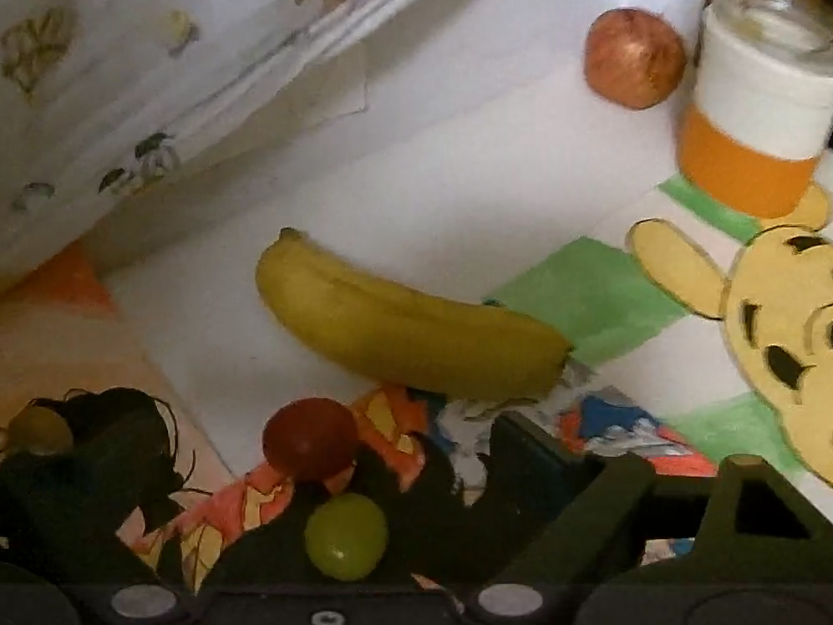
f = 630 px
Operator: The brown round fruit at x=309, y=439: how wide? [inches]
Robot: 1.3 in
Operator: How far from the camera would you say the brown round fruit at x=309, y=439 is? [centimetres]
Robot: 19.9 cm
